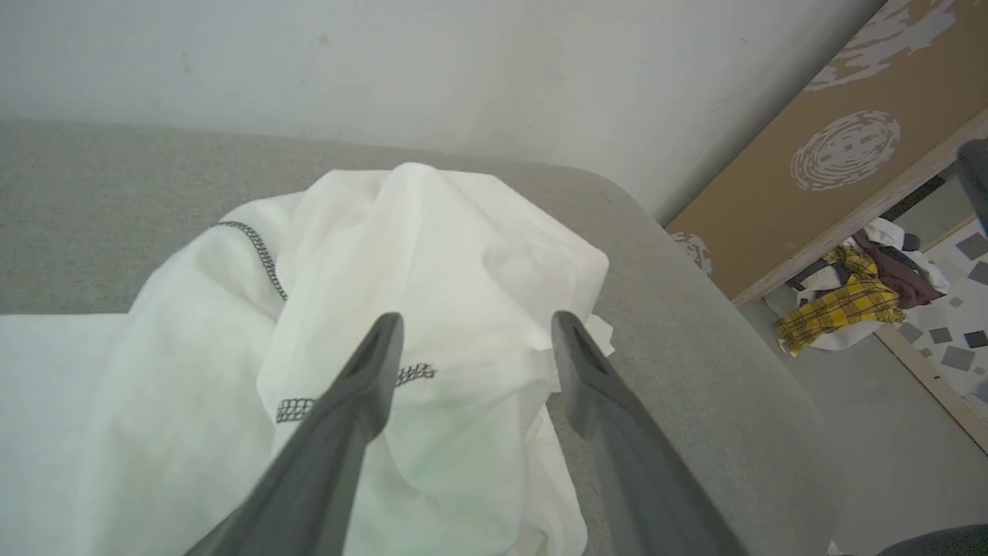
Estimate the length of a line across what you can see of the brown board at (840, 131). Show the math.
Real span ~ 24.6 cm
Opposite edges: (800, 92), (893, 183)
Span in the image = sqrt((893 - 800)**2 + (183 - 92)**2) = 130 px
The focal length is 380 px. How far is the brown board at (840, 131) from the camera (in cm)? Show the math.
Depth = focal length * real span / span in the image = 380 * 24.6 / 130 = 71.9 cm
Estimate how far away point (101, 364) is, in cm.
15.1
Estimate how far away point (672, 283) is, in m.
0.43
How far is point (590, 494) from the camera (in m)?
0.21
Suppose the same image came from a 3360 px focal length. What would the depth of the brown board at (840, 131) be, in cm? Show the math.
Depth = focal length * real span / span in the image = 3360 * 24.6 / 130 = 635.8 cm
